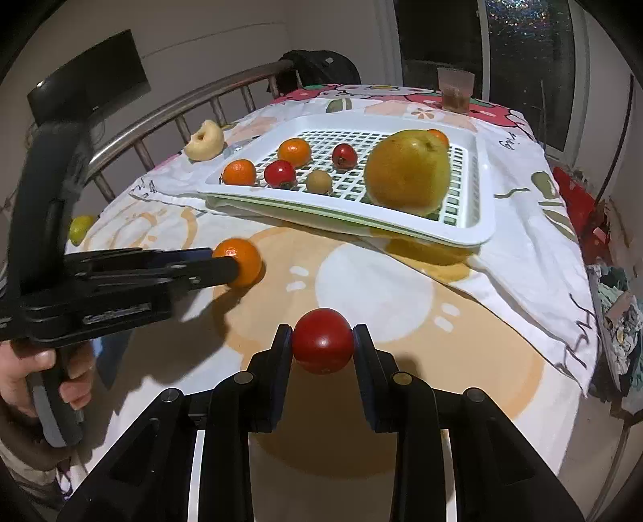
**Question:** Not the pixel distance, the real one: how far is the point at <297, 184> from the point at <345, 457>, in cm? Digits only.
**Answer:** 24.9

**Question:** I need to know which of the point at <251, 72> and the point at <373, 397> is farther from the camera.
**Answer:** point at <251, 72>

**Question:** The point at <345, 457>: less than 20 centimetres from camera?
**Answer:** Yes

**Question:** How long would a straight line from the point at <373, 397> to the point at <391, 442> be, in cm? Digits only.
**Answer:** 7.0

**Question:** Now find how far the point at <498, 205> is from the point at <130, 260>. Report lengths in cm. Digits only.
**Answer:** 34.2

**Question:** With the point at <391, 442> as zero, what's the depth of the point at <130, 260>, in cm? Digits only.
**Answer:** 4.0

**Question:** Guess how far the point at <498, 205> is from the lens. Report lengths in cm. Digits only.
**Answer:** 20.6

